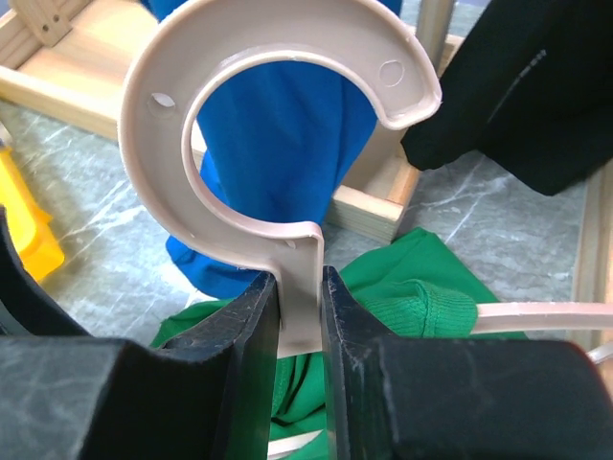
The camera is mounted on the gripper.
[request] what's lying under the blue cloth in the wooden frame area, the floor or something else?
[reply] the blue cloth hangs over the edge of a light wooden frame, with its lower end near the grey floor surface.
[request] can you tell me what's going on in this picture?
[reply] a black gripper is holding a pale plastic hook up close, with green, blue and black cloth, some light wood and a yellow object around it on a grey marbled surface.
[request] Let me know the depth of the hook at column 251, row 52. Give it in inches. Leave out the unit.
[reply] 3.3
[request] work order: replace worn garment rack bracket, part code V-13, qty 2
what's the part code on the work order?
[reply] the part code is V-13.
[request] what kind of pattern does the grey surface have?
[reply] it has a marbled look with pale, whitish veins running through it.
